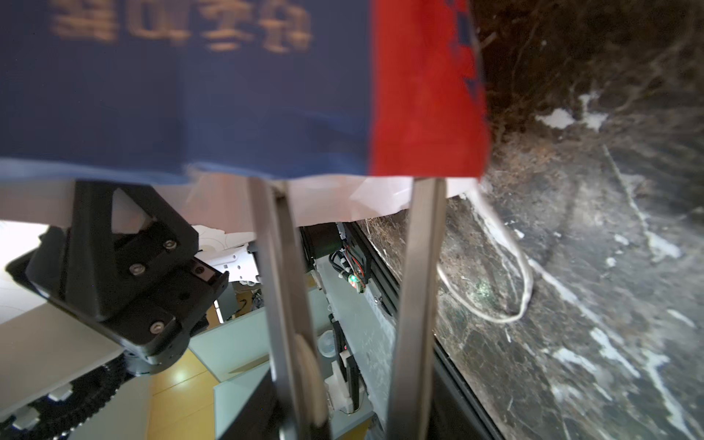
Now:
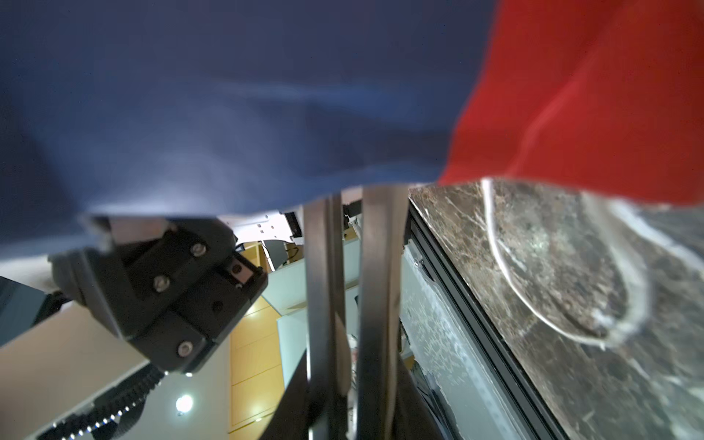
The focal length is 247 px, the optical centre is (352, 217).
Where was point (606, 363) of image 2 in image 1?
[513, 352]
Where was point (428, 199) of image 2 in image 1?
[385, 241]
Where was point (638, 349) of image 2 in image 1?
[526, 334]
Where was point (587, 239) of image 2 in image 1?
[490, 261]
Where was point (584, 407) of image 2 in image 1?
[506, 397]
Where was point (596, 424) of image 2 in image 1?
[515, 409]
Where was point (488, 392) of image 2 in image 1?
hidden
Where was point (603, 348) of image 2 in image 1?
[509, 339]
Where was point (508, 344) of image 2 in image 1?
[453, 361]
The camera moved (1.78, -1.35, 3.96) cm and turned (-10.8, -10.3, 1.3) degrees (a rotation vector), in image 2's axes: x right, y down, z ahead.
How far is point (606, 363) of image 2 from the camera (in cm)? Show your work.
In image 1: (513, 352)
Lens distortion: small, but non-square pixels can throw off triangulation
Depth by eye ≈ 11.7 cm
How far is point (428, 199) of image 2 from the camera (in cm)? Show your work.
In image 1: (385, 241)
Lens distortion: small
Corrected for the turn = (385, 241) rotated by (10.8, 10.3, -1.3) degrees = (432, 193)
Disparity in y = 193 − 199 = -6 px, too small to triangulate
Depth by eye ≈ 25.0 cm
